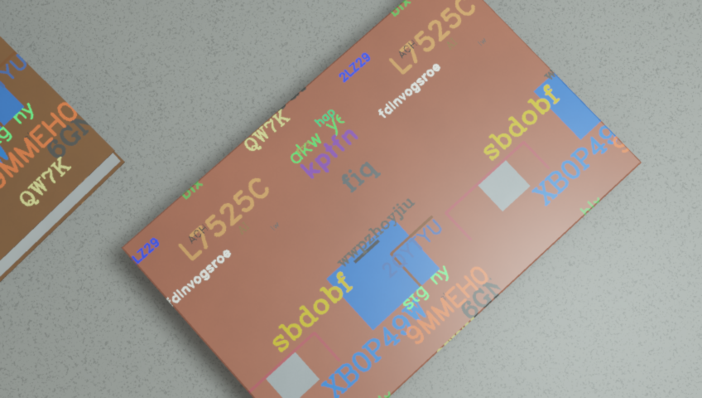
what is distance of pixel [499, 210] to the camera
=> 613 millimeters
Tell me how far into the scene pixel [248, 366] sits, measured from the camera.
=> 598 millimeters
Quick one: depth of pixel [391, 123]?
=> 621 millimeters
